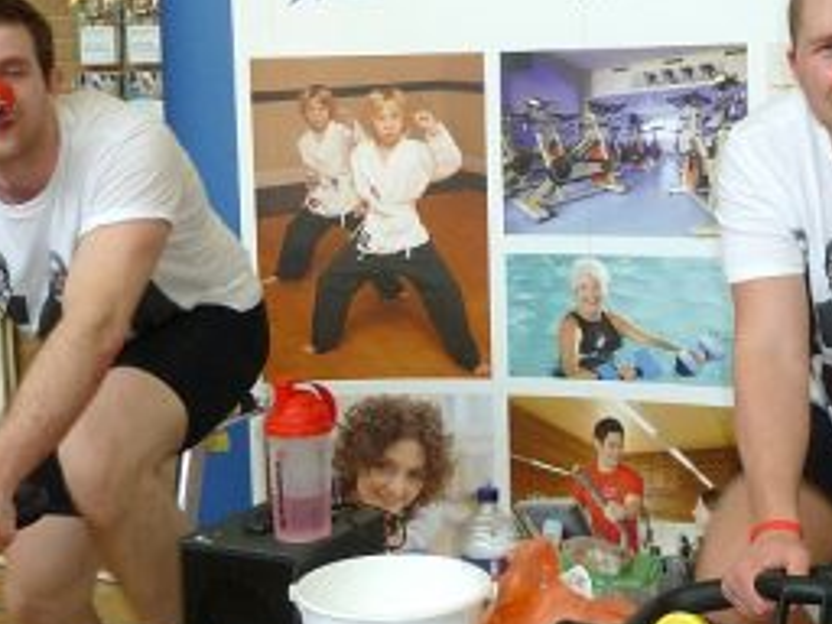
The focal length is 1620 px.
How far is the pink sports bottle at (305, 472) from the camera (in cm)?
207.2
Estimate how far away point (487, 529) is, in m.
2.793
